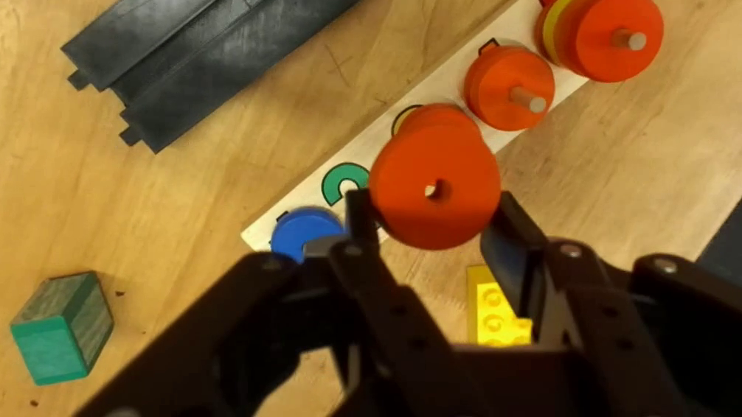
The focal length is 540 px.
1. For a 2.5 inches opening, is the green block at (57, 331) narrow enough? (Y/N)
Y
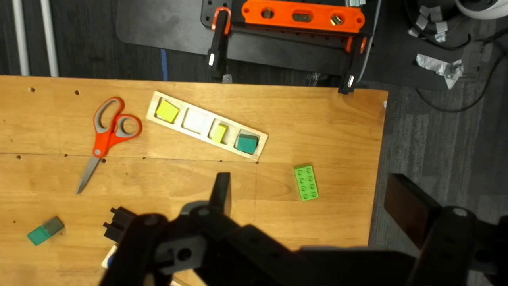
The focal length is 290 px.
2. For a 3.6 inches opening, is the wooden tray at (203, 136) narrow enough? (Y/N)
Y
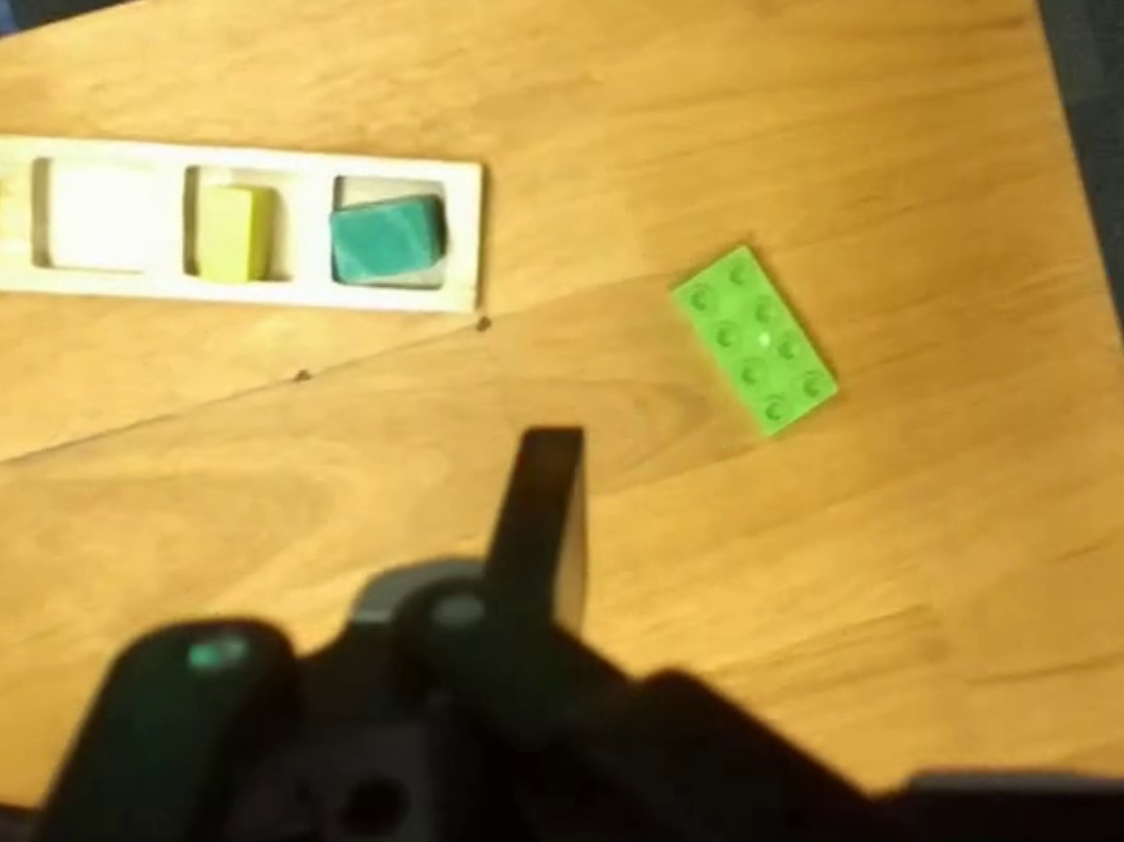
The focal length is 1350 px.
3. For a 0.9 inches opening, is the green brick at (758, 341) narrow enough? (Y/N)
N
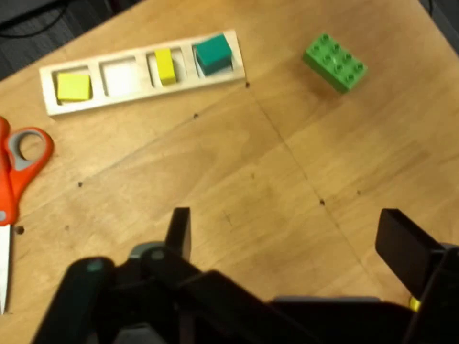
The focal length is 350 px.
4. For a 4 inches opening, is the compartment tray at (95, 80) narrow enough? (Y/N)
Y
